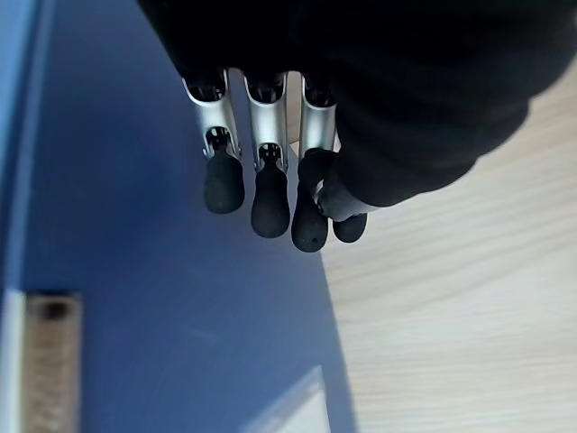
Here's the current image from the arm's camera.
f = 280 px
Q1. Which would the camera see as farther away: the spot at pixel <87, 151> or the spot at pixel <307, 141>? Tell me briefly.
A1. The spot at pixel <307, 141>, I'd say.

Q2. More than 50 centimetres between the camera and the spot at pixel <534, 134>?
A2. No

Q3. Need to know the nearer one: the spot at pixel <19, 216> or the spot at pixel <226, 88>. Tell me briefly.
A3. Closer: the spot at pixel <19, 216>

Q4. distance camera the spot at pixel <391, 177>
Tell me briefly.
A4. Close to 6.9 centimetres.

Q5. Estimate how far from the lens the spot at pixel <123, 171> is. Answer in a sentence.
A5. It's roughly 9.7 centimetres from the lens.

Q6. Determine the distance from the spot at pixel <391, 177> to the spot at pixel <87, 151>. Tell me briefly.
A6. Looks like 9.0 centimetres.

